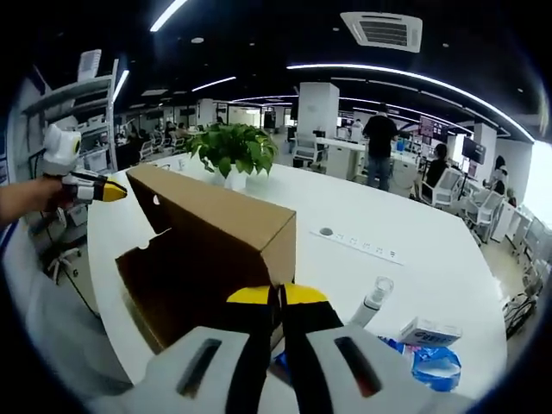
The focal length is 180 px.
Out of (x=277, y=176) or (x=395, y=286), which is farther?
(x=277, y=176)

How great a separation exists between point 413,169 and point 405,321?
9.507 feet

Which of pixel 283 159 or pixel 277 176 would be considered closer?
pixel 277 176

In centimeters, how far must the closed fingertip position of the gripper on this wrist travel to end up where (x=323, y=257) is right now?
31.9

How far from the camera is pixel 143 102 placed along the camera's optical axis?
13.916 ft

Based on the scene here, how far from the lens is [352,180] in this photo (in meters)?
3.238

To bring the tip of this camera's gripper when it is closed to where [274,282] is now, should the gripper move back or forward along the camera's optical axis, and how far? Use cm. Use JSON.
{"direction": "back", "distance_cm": 2.3}

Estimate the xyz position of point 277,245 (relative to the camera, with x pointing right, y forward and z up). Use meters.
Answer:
(0.000, 0.100, -0.023)

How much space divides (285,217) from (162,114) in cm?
698.1

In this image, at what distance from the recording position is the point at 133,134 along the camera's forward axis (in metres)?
4.232

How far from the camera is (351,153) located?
9.507 ft

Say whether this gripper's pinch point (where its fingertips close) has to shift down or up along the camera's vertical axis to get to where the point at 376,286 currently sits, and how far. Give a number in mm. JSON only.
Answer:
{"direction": "down", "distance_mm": 57}

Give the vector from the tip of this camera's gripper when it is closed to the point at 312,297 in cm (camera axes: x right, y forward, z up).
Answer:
(0.8, -3.8, 0.4)

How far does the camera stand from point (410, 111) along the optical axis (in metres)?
4.289

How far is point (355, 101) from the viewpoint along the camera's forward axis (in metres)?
5.150

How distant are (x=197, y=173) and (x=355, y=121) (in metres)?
5.780

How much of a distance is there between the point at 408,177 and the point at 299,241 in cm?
281.8

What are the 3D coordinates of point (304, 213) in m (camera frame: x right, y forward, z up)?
(0.097, 0.622, -0.033)

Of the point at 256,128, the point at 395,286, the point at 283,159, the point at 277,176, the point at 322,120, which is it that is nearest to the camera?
the point at 395,286

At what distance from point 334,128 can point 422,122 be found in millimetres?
3391

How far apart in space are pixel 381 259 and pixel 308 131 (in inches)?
214.86

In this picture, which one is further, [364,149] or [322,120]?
[322,120]

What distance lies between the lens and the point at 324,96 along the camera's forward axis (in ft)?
15.205

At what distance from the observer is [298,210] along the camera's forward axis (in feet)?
2.100

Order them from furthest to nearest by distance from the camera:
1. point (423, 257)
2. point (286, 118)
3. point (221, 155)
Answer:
point (286, 118) > point (221, 155) > point (423, 257)

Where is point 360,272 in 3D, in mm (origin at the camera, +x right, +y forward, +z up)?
(195, 368, -160)

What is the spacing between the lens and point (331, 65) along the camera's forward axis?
3.116 meters
